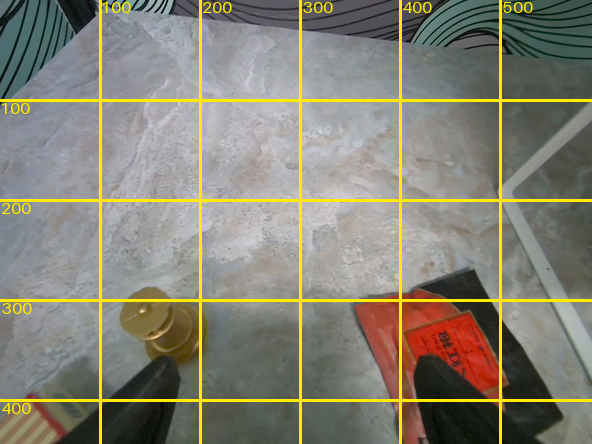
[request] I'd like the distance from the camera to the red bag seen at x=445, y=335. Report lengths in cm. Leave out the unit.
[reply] 14.0
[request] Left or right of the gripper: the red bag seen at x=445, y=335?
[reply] right
